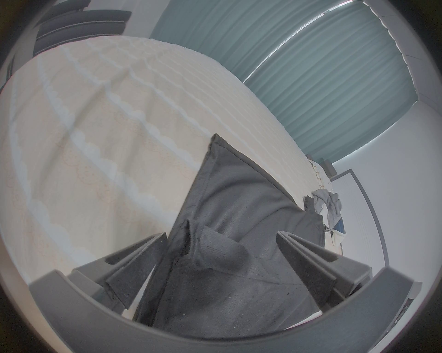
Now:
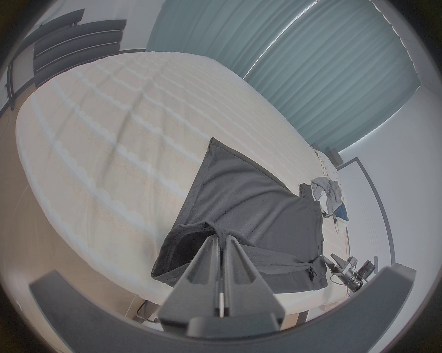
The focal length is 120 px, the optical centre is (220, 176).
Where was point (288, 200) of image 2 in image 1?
[297, 217]
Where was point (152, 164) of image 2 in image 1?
[119, 164]
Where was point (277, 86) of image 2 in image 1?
[275, 94]
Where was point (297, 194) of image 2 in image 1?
[302, 208]
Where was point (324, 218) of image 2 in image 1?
[325, 232]
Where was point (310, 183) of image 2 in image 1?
[311, 195]
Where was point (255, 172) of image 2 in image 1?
[265, 183]
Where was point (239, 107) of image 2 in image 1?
[242, 107]
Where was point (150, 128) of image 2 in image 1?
[127, 111]
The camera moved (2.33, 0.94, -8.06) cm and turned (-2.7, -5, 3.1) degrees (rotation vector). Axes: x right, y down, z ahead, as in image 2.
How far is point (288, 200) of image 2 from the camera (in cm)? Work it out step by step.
Same point in image 1: (297, 217)
Lens distortion: too large to triangulate
Estimated depth ≈ 35.1 cm
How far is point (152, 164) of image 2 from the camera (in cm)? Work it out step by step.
Same point in image 1: (119, 164)
Lens distortion: too large to triangulate
Estimated depth ≈ 18.5 cm
